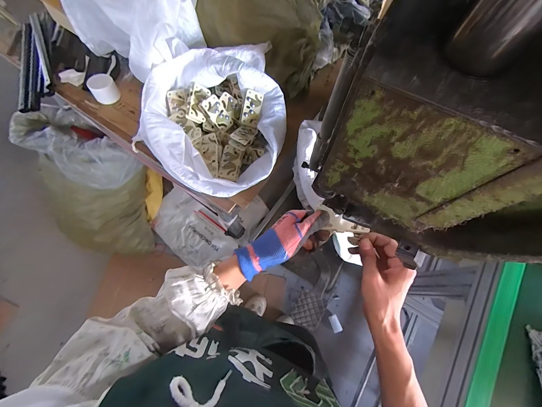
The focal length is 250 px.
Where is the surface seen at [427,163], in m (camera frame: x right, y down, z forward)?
(0.087, -0.022, 0.136)

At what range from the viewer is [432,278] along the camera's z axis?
33.64 inches

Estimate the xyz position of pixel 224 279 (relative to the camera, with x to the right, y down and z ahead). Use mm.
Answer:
(-63, 102, 340)

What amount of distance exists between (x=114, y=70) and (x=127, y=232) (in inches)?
31.09

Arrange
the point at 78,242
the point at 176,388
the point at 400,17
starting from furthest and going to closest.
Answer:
the point at 78,242, the point at 176,388, the point at 400,17

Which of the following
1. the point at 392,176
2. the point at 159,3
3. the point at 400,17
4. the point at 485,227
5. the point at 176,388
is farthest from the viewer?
the point at 159,3

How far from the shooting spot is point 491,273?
1.988 feet

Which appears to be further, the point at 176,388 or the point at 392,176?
the point at 176,388

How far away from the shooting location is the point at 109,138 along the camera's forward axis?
96.0 cm

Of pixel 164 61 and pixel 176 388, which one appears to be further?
pixel 164 61

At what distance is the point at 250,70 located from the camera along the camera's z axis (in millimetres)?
544

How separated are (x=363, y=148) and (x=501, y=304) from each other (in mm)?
662

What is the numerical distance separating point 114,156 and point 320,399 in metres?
1.028

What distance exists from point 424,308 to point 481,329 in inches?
27.25

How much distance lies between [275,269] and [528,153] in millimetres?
1316

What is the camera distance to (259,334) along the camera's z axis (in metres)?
0.511

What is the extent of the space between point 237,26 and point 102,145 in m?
0.672

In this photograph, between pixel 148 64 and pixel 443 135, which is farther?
pixel 148 64

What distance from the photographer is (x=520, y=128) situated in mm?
100

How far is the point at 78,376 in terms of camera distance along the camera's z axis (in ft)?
0.794

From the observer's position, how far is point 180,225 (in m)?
1.483

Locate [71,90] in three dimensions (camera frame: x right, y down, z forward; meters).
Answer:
(-0.578, -0.328, 0.728)

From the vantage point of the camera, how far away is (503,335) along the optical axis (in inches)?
20.83
